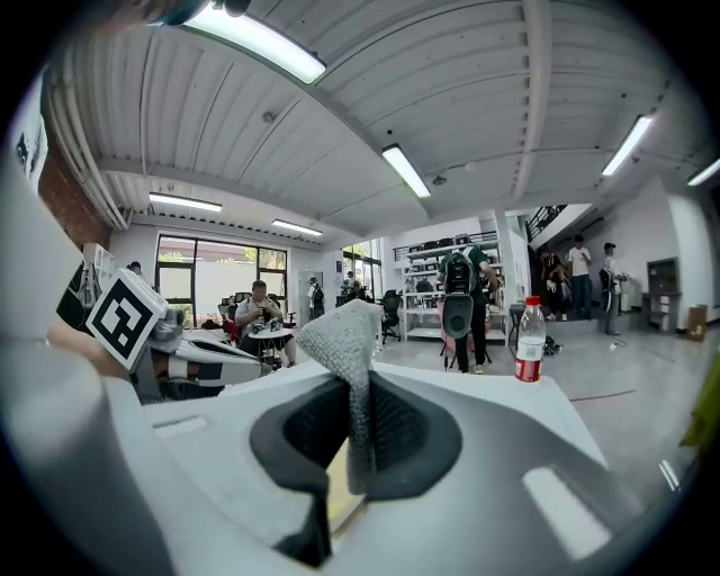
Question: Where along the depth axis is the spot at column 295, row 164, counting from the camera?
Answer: Estimated at 2.07 m.

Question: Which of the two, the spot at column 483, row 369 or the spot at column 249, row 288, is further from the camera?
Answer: Looks like the spot at column 249, row 288.

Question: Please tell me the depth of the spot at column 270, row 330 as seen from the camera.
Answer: About 1.94 m from the camera.

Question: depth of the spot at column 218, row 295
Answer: It's roughly 3.61 m from the lens.

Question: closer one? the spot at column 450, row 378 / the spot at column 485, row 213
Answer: The nearer one is the spot at column 450, row 378.

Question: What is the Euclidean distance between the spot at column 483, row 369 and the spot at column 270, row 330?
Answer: My estimate is 2.78 m.

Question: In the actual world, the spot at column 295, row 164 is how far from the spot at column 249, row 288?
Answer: approx 3.58 m

